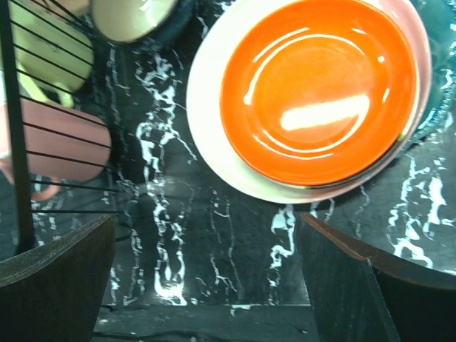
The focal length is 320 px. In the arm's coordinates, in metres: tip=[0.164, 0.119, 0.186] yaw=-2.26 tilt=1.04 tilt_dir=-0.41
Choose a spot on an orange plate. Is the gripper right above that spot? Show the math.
Orange plate: pixel (319, 89)
Where the gripper would land: (285, 217)
Offset right in the picture ≈ 0.041 m
Offset up in the picture ≈ 0.104 m
Picture right, in the arm's axes = (cos(yaw), sin(yaw)) = (cos(-2.26), sin(-2.26)) = (-0.636, -0.772)
Picture up, in the arm's axes = (-sin(yaw), cos(yaw)) = (0.772, -0.636)
Move = offset right × picture right + offset up × picture up = 0.041 × (-0.636, -0.772) + 0.104 × (0.772, -0.636) = (0.054, -0.098) m
Target = tip + move = (0.164, 0.119) + (0.054, -0.098) = (0.218, 0.021) m
Length of the move = √(0.054² + (-0.098)²) = 0.112 m
Lined up (within 0.02 m)? 0.112 ≥ 0.02, so no
